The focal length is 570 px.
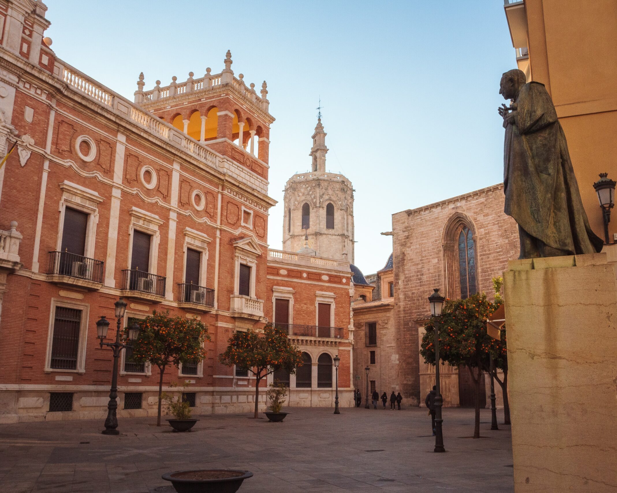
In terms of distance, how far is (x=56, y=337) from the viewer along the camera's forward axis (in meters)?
19.1

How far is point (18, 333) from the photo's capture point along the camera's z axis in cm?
1756

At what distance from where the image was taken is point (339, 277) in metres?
39.7

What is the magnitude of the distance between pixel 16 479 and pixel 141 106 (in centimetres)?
2743

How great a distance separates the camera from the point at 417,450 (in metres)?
12.3

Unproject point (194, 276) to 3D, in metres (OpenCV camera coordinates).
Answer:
(-5.26, 1.37, 26.39)

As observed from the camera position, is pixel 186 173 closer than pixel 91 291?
No

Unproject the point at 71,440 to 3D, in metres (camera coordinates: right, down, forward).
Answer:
(-5.55, 4.54, 13.43)

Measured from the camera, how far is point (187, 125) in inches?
1215

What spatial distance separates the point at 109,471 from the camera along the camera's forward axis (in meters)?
8.91

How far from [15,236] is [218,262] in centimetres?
1128

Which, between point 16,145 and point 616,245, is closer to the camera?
point 616,245

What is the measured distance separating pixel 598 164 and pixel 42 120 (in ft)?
56.4

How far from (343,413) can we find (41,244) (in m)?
17.6

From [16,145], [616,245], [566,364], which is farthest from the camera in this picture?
[16,145]

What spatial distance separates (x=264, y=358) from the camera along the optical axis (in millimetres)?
24109

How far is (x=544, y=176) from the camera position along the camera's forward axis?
5.04 meters

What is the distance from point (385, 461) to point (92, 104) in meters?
16.9

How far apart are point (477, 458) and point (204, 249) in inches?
723

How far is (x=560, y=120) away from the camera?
869 cm

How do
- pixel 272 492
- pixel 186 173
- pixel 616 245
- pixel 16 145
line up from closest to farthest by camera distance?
pixel 272 492
pixel 616 245
pixel 16 145
pixel 186 173

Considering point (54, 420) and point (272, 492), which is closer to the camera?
point (272, 492)

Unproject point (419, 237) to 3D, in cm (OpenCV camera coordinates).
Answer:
(795, -66, 4084)
